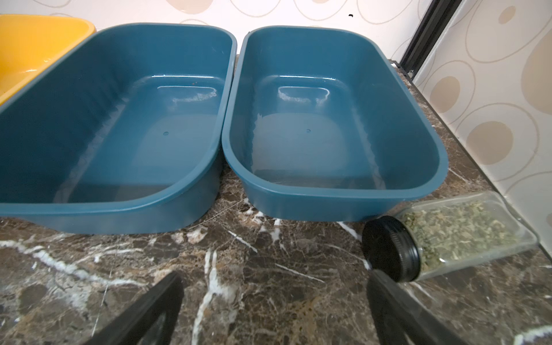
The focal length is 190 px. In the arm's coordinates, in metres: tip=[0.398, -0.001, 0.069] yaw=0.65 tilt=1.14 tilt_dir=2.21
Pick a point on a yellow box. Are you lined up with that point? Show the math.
Yellow box: pixel (50, 40)
Where the gripper would land if lowered vertically: (272, 301)
Offset right in the picture ≈ -0.291 m
Offset up in the picture ≈ 0.255 m
Picture right, in the arm's axes = (cos(yaw), sin(yaw)) = (cos(0.65), sin(0.65)) = (0.796, 0.605)
Picture up, in the arm's axes = (-sin(yaw), cos(yaw)) = (-0.605, 0.796)
Move = offset right · picture right + offset up · picture up = -0.291 · (0.796, 0.605) + 0.255 · (-0.605, 0.796) = (-0.386, 0.027) m
Goal = tip + move = (0.398, -0.001) + (-0.386, 0.027) = (0.012, 0.026) m
Length of the move = √((-0.386)² + 0.027²) = 0.387 m
Lined up (within 0.02 m)? 0.387 ≥ 0.02, so no
